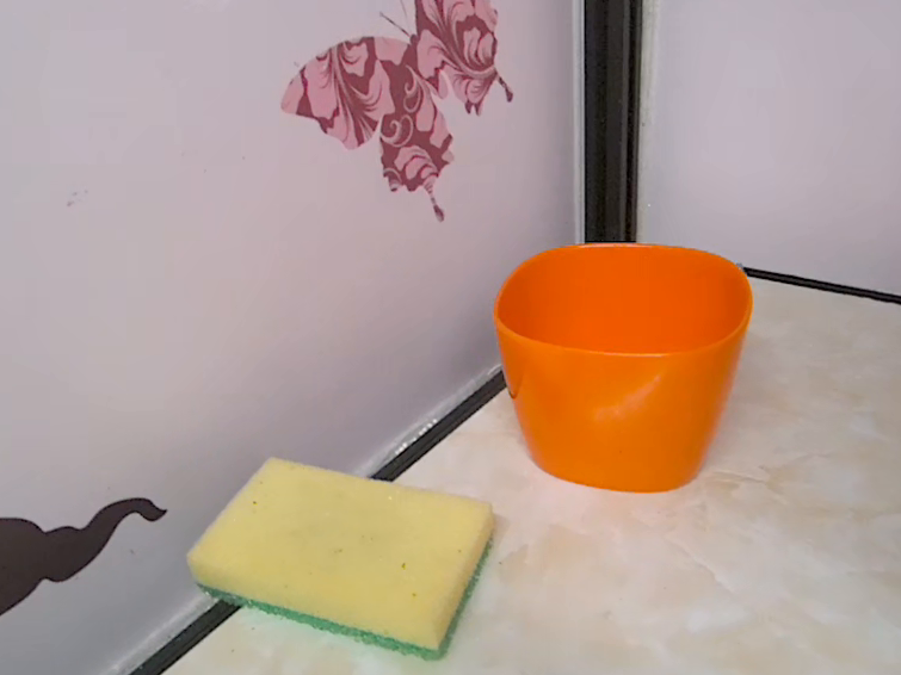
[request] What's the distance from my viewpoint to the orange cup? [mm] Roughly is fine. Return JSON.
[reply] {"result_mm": 423}
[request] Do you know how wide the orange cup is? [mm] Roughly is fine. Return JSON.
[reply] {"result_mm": 94}
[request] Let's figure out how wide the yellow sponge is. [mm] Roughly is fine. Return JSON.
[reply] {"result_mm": 65}
